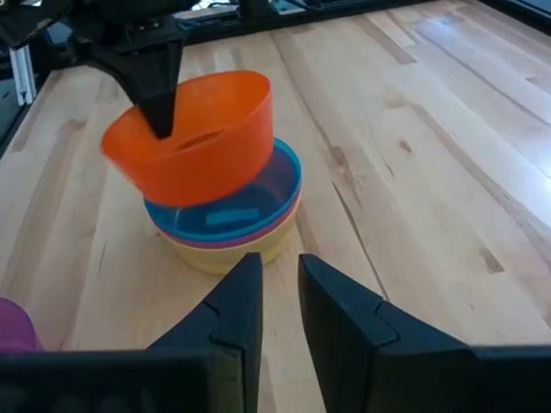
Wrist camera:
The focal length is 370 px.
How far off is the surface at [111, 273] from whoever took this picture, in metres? Looks like 0.290 m.
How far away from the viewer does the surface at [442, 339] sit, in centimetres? Around 6.5 cm.
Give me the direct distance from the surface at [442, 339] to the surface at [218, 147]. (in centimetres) Around 14.3 cm, point to point.
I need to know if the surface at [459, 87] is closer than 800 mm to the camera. yes
